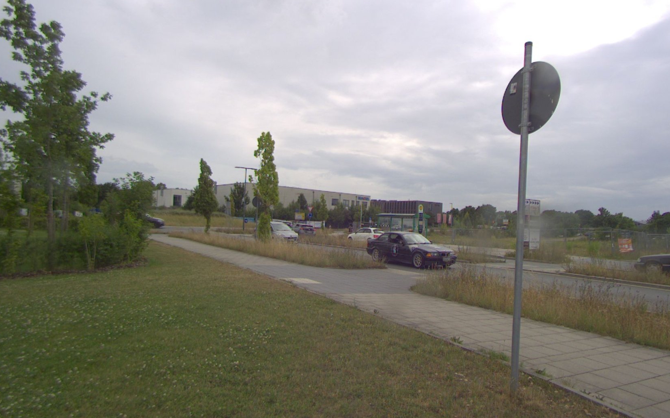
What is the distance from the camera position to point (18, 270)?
844 cm

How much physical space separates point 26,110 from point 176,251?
6350 millimetres

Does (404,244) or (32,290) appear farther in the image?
(404,244)

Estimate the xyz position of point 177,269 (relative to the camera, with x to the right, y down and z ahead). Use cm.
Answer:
(-378, 140, 969)

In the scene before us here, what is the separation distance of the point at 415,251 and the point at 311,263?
169 inches

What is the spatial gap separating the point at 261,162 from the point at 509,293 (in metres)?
15.9

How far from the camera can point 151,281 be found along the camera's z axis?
7.85 metres

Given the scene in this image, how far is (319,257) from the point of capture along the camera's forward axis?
14403 mm

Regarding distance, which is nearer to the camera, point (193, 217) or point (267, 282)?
point (267, 282)

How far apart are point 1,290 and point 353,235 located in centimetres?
2100

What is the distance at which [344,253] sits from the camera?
562 inches

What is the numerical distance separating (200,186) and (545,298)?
2701 centimetres

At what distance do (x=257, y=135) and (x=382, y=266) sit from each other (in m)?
10.8

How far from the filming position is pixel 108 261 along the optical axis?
1014cm

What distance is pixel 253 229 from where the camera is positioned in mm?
22423

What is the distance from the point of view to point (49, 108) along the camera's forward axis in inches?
414

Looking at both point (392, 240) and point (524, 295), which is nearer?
point (524, 295)

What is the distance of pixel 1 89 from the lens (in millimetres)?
9192

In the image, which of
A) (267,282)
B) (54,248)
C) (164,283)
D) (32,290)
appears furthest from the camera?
(54,248)

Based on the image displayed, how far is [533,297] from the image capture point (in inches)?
302

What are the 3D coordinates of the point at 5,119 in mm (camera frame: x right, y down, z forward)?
(-6994, -1819, 8716)

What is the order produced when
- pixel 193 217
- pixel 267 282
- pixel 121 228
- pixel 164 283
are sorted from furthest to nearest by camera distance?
1. pixel 193 217
2. pixel 121 228
3. pixel 267 282
4. pixel 164 283

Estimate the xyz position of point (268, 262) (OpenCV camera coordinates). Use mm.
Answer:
(-2173, 1707, 13127)
